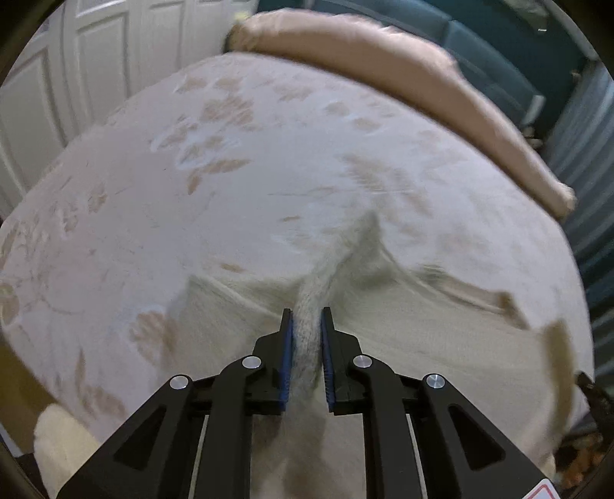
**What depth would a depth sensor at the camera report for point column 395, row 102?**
53.5 centimeters

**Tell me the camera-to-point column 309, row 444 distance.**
11.5 centimeters

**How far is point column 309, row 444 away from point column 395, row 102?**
73.3 centimeters

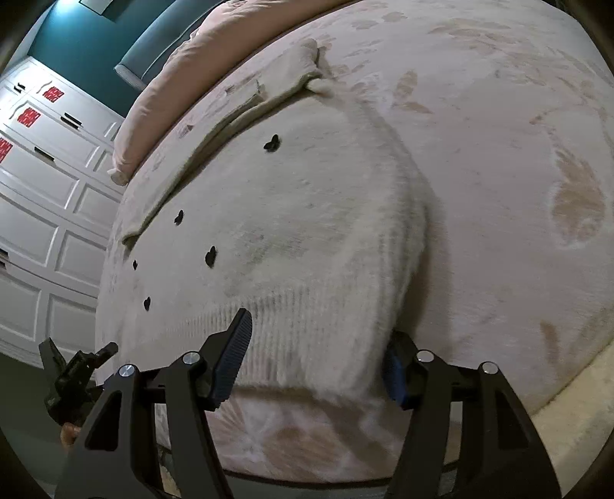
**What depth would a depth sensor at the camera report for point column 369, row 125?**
15.5 centimeters

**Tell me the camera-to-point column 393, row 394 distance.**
7.5 centimeters

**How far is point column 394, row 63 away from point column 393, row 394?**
29.4 centimeters

